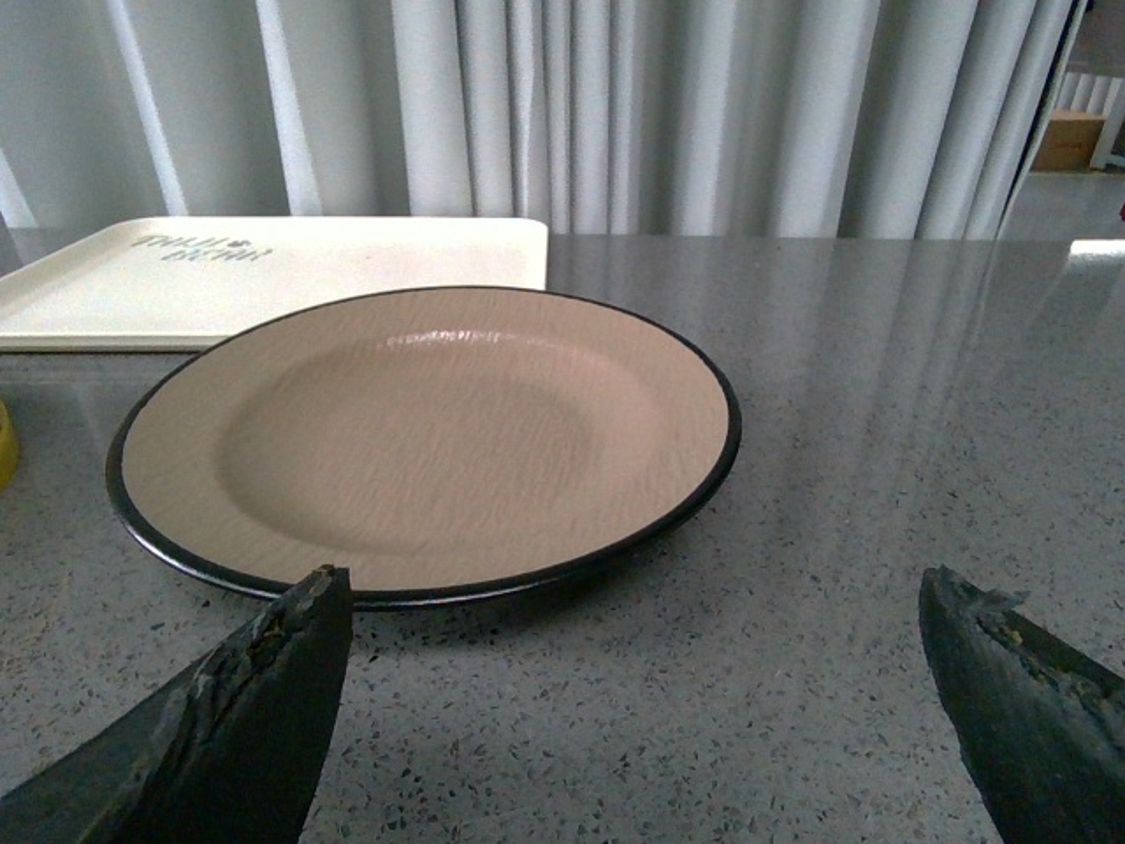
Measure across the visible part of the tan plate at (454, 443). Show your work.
Actual span ≈ 21.1 cm
Edge pixels: (107, 467), (738, 427)
Apparent span = √((738 − 107)² + (467 − 427)²) = 632 px
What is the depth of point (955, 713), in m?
0.090
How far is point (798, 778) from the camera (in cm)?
18.5
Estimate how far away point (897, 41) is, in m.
0.588
